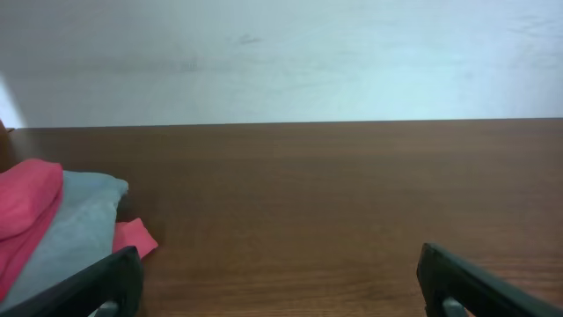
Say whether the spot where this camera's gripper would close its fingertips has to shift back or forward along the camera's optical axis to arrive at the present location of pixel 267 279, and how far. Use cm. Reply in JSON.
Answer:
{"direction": "forward", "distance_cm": 19.0}

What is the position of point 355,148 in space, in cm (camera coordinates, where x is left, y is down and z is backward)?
(-13.4, -2.0, -52.6)

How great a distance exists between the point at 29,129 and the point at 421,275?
31.79 inches

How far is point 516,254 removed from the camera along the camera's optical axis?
307mm

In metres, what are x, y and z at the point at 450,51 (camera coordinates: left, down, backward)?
(-0.337, -0.216, -0.568)

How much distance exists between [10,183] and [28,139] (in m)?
0.42

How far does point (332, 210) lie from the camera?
0.38 metres

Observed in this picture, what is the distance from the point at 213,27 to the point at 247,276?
45.4 cm

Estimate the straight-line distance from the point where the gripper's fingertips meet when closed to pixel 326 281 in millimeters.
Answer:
211

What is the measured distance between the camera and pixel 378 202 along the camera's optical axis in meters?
0.39

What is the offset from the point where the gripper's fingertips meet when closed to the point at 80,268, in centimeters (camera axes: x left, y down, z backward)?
(17.6, 6.2, -15.2)

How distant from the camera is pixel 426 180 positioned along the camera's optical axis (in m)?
0.43

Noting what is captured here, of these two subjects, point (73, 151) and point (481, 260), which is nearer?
point (481, 260)

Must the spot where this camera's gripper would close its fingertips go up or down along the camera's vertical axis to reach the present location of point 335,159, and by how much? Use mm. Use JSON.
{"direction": "up", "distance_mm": 32}

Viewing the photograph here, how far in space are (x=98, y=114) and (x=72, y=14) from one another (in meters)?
0.20

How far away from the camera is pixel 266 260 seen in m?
0.31

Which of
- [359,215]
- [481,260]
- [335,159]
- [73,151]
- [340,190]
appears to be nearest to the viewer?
[481,260]

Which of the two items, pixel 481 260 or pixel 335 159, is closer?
pixel 481 260

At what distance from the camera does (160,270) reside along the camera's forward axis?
0.966 feet

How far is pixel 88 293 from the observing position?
0.07 meters

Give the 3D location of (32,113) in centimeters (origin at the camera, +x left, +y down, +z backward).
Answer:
(54.0, -9.9, -60.9)

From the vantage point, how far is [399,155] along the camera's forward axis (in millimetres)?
501

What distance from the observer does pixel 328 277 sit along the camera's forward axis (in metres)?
0.29

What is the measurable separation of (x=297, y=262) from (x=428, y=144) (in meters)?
0.38

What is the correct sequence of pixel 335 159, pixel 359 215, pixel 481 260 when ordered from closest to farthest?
pixel 481 260
pixel 359 215
pixel 335 159

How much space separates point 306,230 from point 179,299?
0.15m

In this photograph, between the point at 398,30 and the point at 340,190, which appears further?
the point at 398,30
